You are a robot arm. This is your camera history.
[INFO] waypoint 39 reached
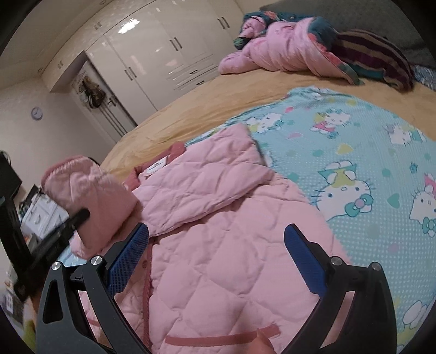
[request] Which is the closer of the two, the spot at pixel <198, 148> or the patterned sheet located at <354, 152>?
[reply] The patterned sheet located at <354, 152>
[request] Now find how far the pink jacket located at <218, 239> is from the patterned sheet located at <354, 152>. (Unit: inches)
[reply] About 11.1in
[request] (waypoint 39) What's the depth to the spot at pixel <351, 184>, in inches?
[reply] About 7.7in
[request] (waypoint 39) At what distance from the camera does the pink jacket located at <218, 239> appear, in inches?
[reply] About 8.8in
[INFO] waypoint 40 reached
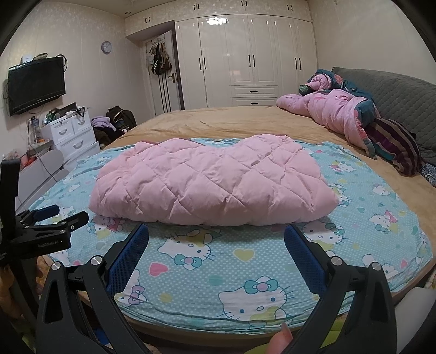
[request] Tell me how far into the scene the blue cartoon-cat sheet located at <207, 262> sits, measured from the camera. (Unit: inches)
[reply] About 10.4in
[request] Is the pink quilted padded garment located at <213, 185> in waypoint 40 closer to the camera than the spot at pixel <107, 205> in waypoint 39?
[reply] No
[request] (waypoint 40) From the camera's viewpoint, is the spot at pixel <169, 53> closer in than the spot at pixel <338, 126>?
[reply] No
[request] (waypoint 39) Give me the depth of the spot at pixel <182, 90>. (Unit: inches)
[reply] About 89.1in
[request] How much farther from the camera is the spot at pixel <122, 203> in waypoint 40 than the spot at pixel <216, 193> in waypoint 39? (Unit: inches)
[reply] 1.9in
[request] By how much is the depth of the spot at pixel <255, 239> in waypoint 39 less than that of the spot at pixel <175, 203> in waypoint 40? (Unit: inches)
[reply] 4.5in
